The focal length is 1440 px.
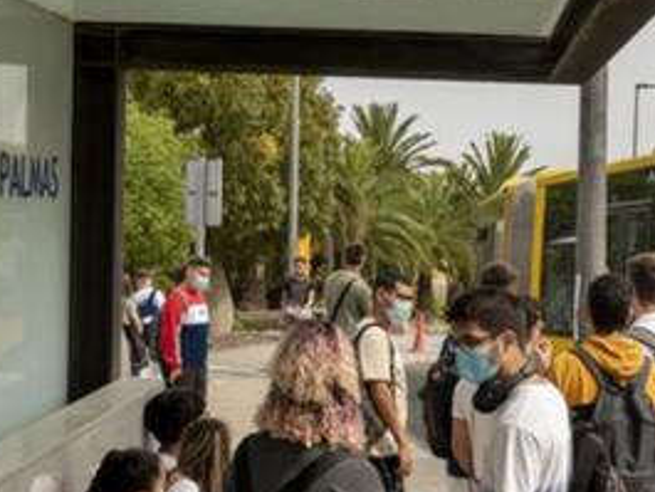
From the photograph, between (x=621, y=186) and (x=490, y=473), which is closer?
(x=490, y=473)

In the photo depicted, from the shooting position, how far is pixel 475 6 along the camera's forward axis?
18.9 feet

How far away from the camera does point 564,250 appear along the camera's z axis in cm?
1546

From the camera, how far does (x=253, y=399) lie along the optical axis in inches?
824

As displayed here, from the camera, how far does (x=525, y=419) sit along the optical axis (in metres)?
4.23

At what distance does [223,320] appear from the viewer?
4130cm

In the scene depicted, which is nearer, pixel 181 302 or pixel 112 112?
pixel 112 112

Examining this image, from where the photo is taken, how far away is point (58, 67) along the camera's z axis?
623 cm

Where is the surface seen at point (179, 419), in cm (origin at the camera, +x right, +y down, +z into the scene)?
(-56, 67, 564)

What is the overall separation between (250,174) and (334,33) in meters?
35.2

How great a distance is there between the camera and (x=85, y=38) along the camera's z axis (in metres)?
6.47

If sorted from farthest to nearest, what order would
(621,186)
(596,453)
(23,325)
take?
(621,186), (23,325), (596,453)

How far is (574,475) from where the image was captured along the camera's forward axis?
4.85 m

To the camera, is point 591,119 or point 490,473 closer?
point 490,473

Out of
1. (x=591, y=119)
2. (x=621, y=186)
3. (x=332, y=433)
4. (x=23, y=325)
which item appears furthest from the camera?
(x=621, y=186)

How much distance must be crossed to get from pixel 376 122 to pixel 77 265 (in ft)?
163

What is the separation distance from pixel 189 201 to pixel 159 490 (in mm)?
13998

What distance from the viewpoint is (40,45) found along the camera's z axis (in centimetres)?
598

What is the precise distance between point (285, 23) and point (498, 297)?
2.18 m

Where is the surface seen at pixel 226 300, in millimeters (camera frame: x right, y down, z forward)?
(-2780, 1548, 41101)

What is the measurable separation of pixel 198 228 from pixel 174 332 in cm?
430

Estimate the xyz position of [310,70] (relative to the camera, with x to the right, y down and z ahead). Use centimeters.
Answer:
(-7, -77, 648)

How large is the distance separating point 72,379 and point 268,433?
117 inches
